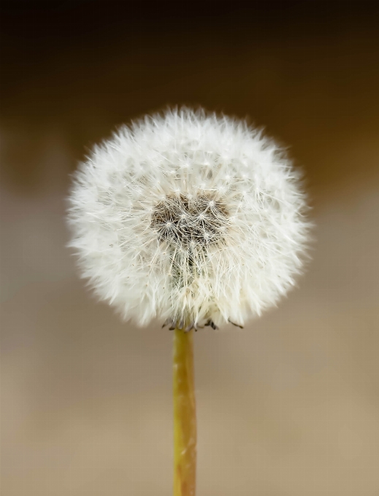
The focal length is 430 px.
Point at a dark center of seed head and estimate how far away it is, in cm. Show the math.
Location: (190, 219)
Edges: (151, 219), (227, 219)
Apparent size = 227 - 151 = 76 px
Actual size: about 1.4 cm
Depth = focal length * actual size / apparent size = 430 * 1.4 / 76 = 7.9 cm
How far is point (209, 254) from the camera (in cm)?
7.9
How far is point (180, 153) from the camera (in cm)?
8.1
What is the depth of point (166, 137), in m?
0.084
